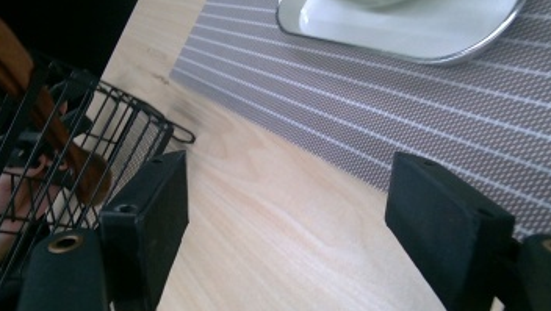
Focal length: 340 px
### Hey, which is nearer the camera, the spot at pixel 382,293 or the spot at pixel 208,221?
The spot at pixel 382,293, I think.

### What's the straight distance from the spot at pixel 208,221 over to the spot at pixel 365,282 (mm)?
Around 128 mm.

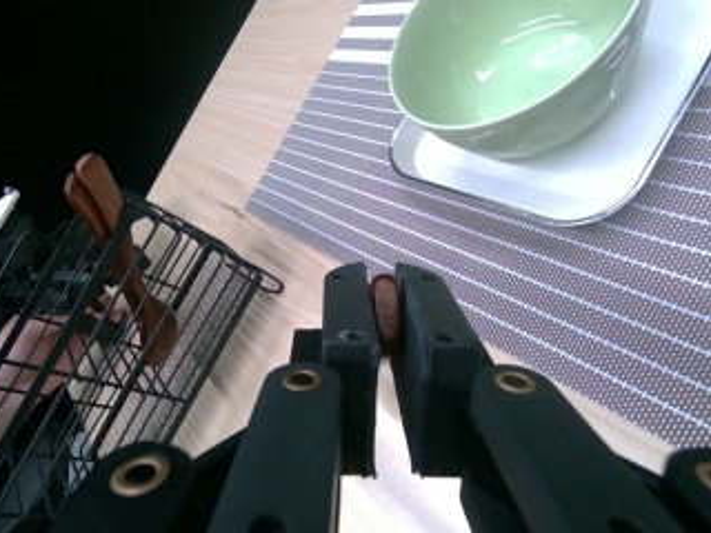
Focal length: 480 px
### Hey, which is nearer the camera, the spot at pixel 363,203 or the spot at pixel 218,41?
The spot at pixel 363,203, I think.

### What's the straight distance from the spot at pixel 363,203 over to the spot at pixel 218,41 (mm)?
Around 594 mm.

